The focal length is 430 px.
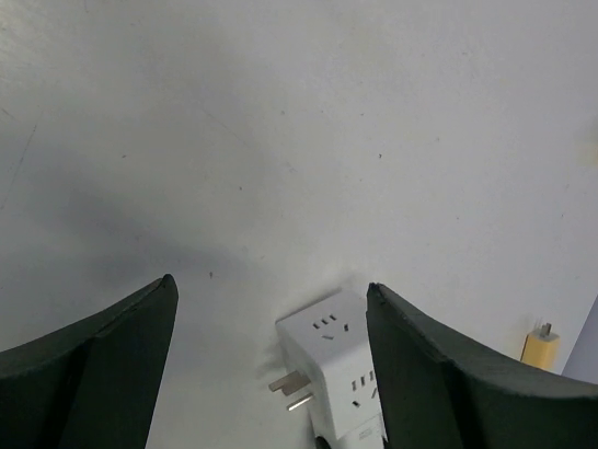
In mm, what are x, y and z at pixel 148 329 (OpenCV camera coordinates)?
(-43, 30, 119)

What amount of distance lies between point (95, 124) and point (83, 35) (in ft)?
0.116

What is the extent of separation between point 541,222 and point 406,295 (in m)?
0.233

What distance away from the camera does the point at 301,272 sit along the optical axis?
281 millimetres

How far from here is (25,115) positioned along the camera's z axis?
6.61 inches

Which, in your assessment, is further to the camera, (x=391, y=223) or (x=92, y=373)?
(x=391, y=223)

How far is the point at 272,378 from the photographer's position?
0.943 ft

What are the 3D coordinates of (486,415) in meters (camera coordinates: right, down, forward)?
(0.027, 0.027, 0.061)

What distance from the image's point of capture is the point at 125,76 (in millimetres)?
187

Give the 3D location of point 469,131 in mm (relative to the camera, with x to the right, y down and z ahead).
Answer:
(140, -76, 357)

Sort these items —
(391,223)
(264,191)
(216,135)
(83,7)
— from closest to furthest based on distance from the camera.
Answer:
1. (83,7)
2. (216,135)
3. (264,191)
4. (391,223)

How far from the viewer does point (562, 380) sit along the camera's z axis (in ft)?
0.233

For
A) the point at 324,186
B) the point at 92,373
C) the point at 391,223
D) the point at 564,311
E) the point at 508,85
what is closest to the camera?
the point at 92,373

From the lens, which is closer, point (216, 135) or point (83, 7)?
point (83, 7)

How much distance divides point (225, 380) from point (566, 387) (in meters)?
0.229

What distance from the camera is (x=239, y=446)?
28.5cm

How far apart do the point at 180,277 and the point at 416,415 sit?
0.532ft

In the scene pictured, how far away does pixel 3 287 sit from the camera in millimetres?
177

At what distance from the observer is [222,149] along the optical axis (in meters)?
0.225

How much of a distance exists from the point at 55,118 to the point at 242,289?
0.133 meters

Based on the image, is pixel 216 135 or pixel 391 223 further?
pixel 391 223

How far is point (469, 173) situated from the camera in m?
0.372

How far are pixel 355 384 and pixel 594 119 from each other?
18.10 inches
